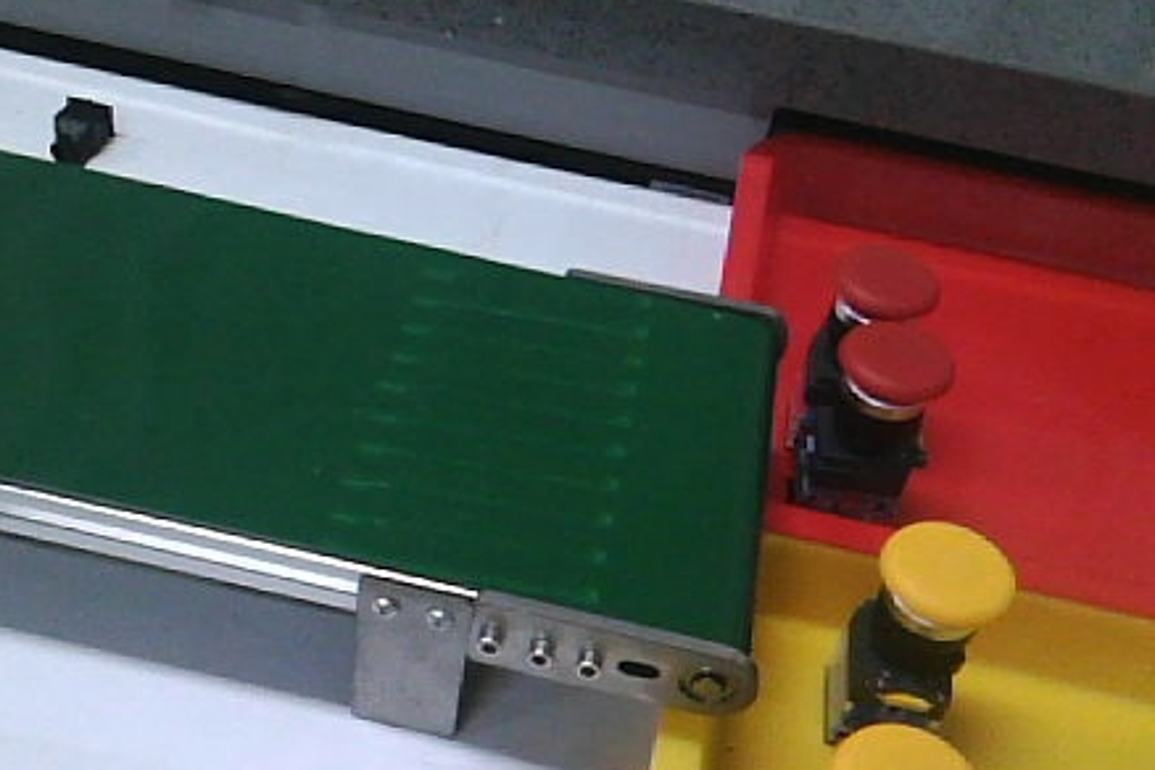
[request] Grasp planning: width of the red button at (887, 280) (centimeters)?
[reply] approximately 3.5 cm
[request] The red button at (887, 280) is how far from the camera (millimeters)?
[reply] approximately 456 mm
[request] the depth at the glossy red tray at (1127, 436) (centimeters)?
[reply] approximately 53.0 cm
